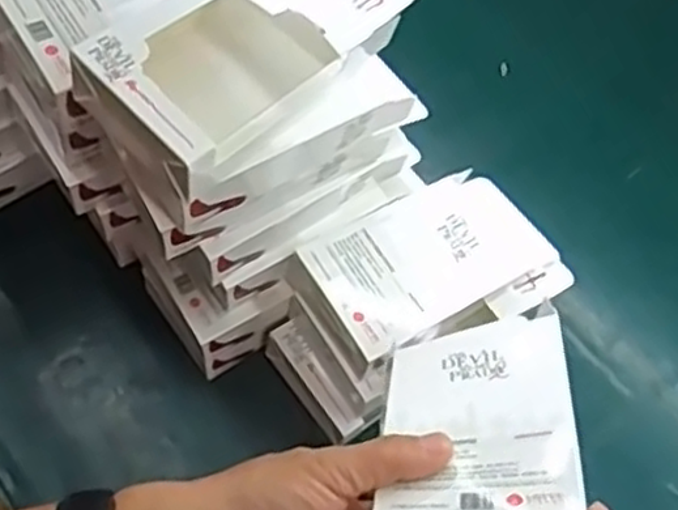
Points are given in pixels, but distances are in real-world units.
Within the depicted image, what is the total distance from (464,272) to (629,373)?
198mm

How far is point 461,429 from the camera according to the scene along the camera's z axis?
17.33 inches

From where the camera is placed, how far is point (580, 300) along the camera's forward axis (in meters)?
0.735

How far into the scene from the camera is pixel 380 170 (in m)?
0.630

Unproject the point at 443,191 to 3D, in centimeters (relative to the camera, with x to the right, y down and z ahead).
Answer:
(7.5, -4.6, 63.7)

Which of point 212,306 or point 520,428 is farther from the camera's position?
point 212,306

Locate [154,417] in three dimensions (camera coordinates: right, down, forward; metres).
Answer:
(-0.143, 0.126, 0.677)

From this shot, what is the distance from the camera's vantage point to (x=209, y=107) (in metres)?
0.531

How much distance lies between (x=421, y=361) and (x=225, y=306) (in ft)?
0.596

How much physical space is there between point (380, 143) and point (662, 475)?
336mm

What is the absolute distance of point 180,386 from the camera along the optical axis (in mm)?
688

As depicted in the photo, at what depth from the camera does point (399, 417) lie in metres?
0.456

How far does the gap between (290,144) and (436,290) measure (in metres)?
0.160

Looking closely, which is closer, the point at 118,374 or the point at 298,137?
the point at 298,137

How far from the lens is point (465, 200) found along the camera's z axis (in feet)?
2.083

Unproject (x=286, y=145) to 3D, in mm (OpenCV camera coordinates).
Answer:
(-30, -63, 505)

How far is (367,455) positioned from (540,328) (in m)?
0.133

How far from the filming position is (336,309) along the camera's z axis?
1.945 ft

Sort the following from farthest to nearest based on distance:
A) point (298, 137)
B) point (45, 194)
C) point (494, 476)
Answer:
1. point (45, 194)
2. point (298, 137)
3. point (494, 476)

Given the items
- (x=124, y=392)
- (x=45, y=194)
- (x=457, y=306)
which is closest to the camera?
(x=457, y=306)

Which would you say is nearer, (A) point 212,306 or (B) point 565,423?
(B) point 565,423

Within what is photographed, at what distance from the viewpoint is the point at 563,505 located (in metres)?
0.388

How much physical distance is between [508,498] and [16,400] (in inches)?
16.62
